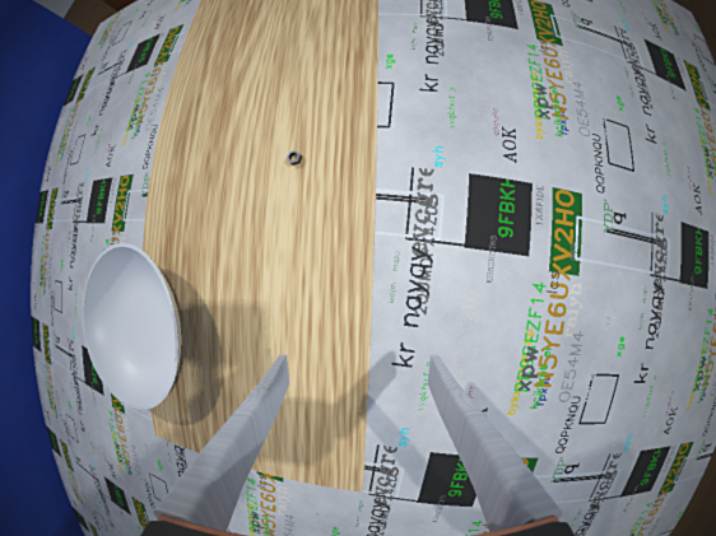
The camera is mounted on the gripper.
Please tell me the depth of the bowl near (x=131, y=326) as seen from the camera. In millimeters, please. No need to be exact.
233

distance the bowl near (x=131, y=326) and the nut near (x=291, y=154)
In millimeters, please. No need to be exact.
208

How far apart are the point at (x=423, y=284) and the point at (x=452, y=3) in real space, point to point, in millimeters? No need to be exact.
238

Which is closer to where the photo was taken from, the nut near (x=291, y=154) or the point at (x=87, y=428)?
nut near (x=291, y=154)

